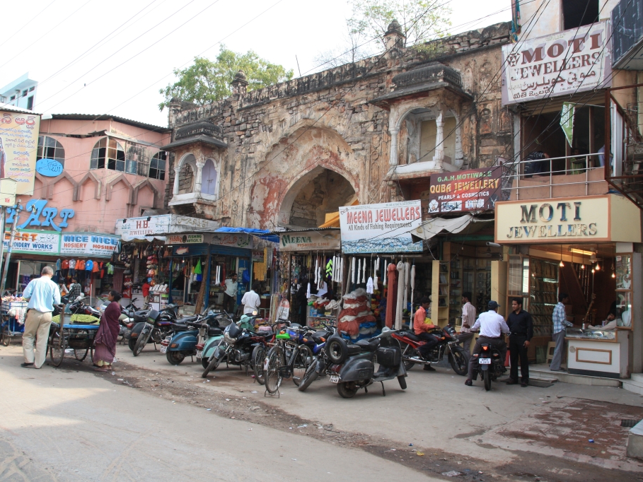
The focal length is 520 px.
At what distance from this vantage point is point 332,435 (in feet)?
20.1

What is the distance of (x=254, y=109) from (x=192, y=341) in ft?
32.9

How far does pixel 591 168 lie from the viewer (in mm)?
10165

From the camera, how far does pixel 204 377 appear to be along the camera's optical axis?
9.19 metres

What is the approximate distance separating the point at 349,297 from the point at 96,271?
1197 cm

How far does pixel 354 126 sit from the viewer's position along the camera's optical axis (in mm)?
15335

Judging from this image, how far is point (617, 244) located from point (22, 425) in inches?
385

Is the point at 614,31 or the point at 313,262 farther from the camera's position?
the point at 313,262

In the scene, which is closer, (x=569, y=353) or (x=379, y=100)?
(x=569, y=353)

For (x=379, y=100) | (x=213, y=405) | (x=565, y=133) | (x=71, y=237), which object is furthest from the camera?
(x=71, y=237)

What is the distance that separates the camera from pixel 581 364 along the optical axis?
31.9 feet

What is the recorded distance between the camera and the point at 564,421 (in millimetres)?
6998

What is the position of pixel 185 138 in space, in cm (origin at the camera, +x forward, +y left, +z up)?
(1875, 490, 371)

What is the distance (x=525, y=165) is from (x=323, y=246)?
561 cm

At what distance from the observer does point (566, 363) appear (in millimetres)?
10279

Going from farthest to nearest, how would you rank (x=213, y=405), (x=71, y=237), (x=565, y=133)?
(x=71, y=237) > (x=565, y=133) > (x=213, y=405)

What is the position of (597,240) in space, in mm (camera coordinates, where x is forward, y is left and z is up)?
(9557, -4963, 7)

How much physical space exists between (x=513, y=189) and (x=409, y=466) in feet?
24.6

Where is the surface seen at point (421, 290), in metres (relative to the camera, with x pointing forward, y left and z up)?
(14.01, -2.65, -1.31)

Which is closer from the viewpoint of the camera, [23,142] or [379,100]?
[379,100]

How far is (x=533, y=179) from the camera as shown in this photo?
37.8ft

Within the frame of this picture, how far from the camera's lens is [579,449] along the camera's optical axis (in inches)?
228

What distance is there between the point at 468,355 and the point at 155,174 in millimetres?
17465
